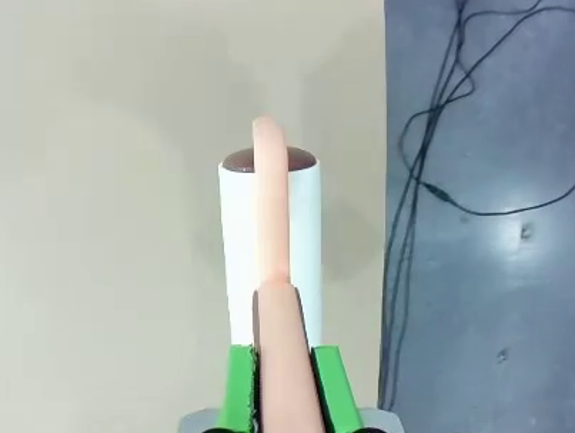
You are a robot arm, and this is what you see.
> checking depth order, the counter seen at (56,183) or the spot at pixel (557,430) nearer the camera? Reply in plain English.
the counter seen at (56,183)
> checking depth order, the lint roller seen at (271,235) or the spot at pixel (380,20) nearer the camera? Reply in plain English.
the lint roller seen at (271,235)
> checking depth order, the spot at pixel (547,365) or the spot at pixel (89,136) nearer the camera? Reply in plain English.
the spot at pixel (89,136)
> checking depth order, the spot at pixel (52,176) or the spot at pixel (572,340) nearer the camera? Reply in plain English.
the spot at pixel (52,176)
